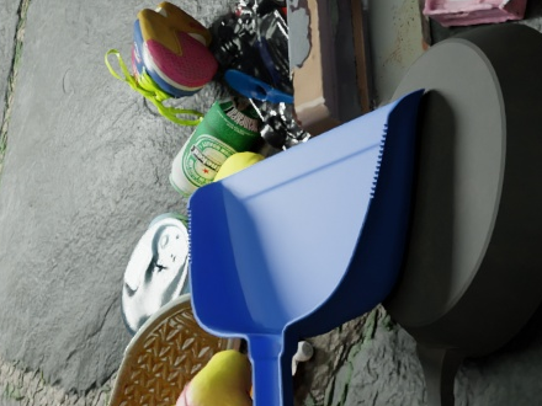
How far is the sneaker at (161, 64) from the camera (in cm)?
109.9
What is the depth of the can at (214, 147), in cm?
106.8
